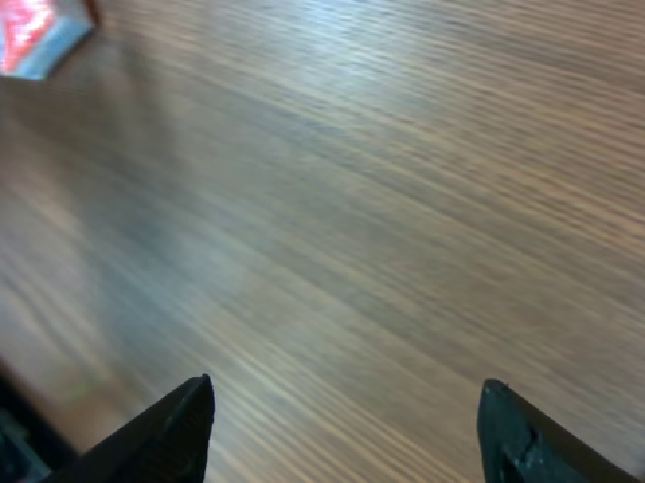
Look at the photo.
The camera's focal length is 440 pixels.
- is the small red plastic packet seen at (34, 27) more right than the gripper fingers
Reply YES or NO.
- NO
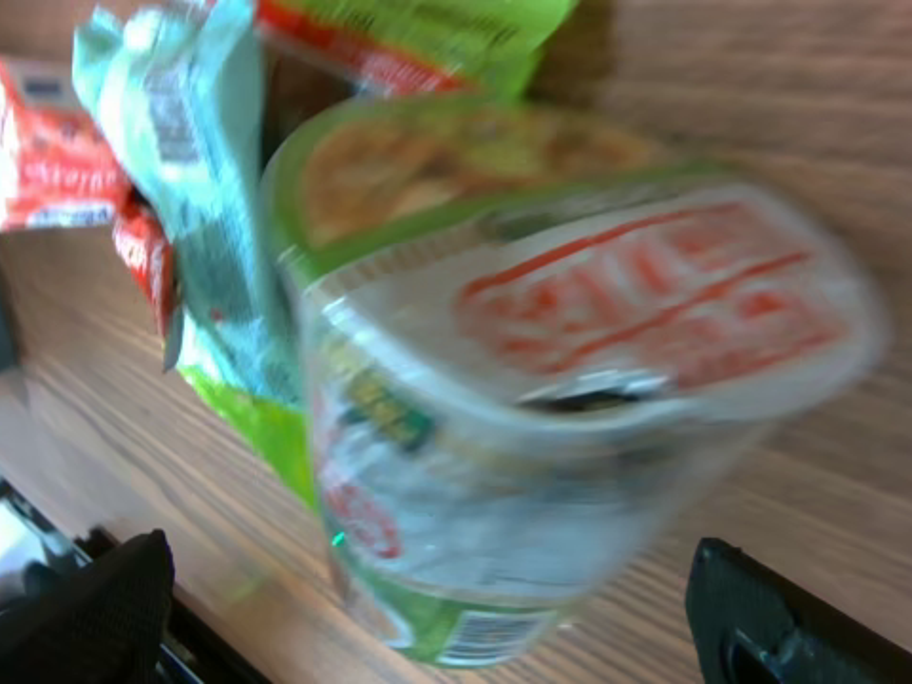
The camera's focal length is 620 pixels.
- is the packet seen at (52, 181) more right than the gripper fingers
Reply YES or NO.
- NO
